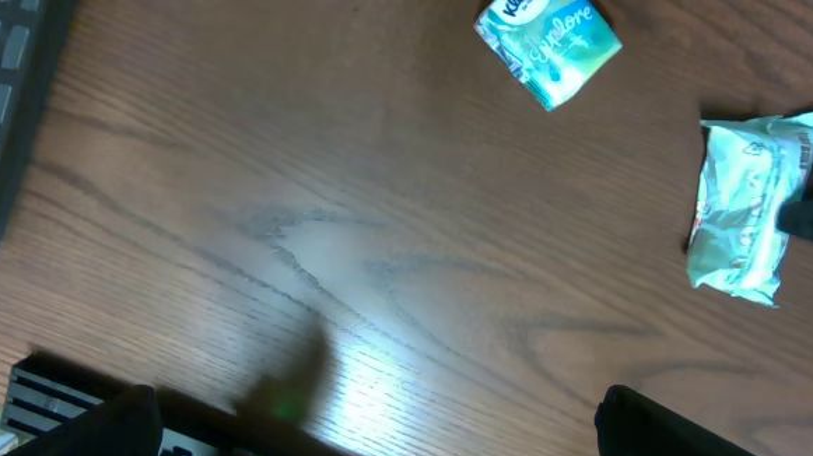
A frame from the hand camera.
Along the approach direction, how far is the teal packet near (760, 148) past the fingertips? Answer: 228 mm
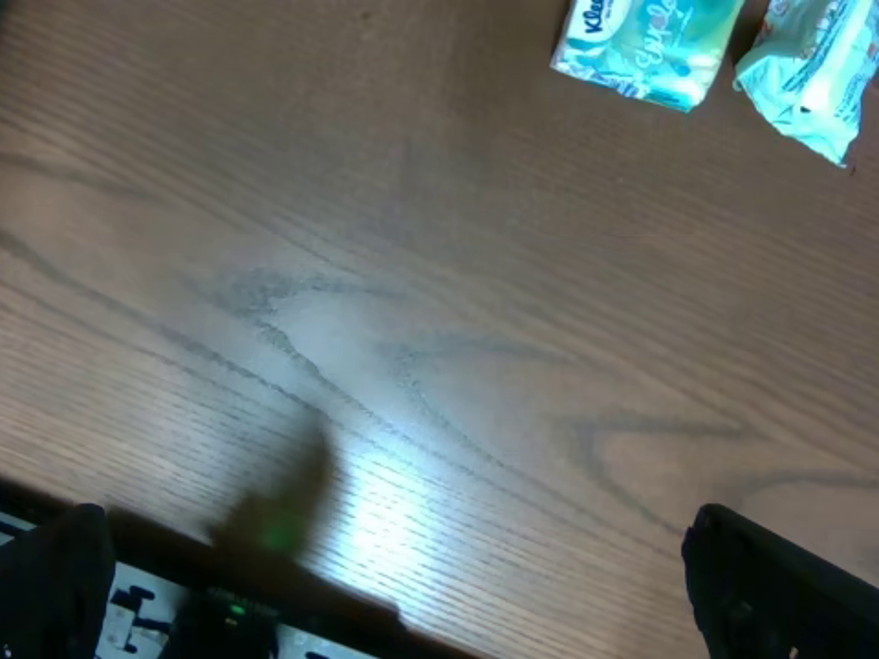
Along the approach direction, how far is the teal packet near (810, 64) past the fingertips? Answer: 211 mm
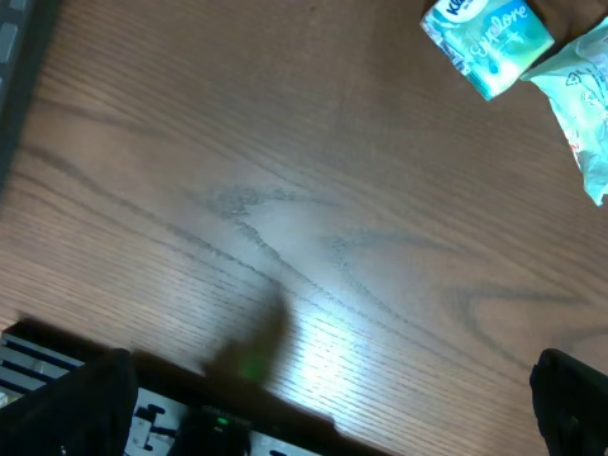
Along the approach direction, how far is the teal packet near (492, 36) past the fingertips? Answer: 227 mm
